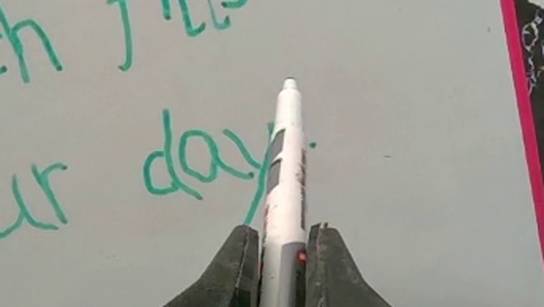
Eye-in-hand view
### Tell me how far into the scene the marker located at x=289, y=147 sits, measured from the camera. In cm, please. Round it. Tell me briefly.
Somewhere near 17 centimeters.

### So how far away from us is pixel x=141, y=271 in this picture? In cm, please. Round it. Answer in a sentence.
Pixel x=141, y=271 sits about 35 centimeters away.

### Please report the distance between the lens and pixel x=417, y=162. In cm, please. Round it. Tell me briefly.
About 31 centimeters.

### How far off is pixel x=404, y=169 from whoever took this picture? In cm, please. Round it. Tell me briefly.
Approximately 31 centimeters.

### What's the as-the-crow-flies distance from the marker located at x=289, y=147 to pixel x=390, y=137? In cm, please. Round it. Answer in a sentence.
It's about 15 centimeters.

